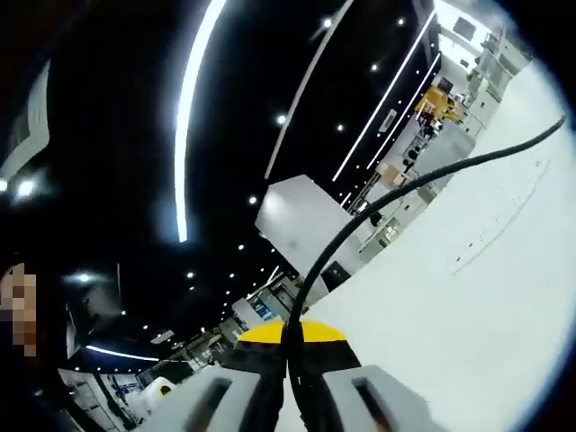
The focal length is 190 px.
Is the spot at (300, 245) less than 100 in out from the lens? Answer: no
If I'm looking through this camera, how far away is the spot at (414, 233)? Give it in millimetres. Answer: 620 mm
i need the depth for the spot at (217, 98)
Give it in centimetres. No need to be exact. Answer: 171 cm
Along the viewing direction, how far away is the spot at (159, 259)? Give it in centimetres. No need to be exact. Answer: 275 cm
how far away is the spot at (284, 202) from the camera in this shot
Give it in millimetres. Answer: 3043 mm
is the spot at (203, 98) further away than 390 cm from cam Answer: no
